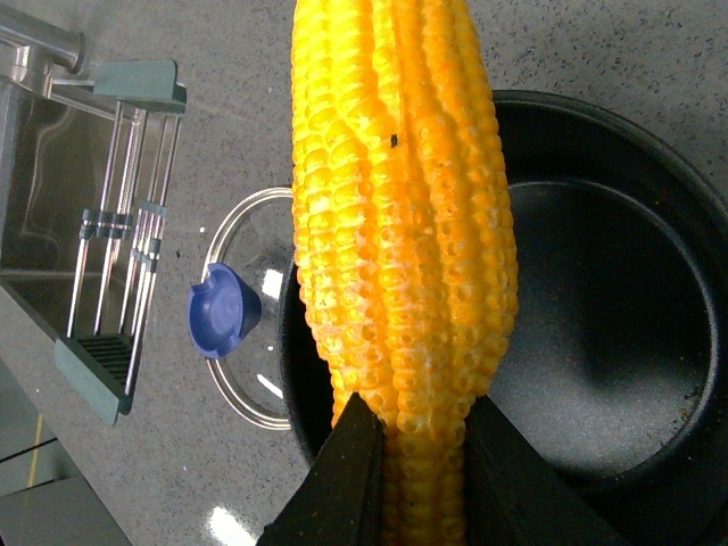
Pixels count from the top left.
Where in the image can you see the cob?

x=398, y=228

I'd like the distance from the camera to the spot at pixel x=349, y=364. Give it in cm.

8.3 centimetres

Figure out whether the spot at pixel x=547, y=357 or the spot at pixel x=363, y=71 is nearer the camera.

the spot at pixel x=363, y=71

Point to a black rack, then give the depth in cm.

not in view

